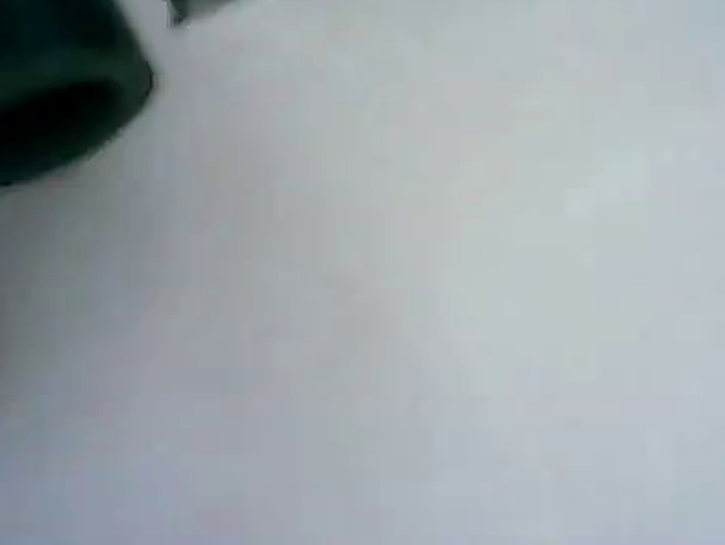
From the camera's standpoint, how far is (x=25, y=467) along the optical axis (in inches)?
6.18

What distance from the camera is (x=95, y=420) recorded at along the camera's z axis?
0.15m

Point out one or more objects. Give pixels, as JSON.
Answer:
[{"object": "black sleeve", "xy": [7, 40]}]

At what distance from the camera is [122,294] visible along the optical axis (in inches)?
5.78

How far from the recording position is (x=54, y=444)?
0.511 ft
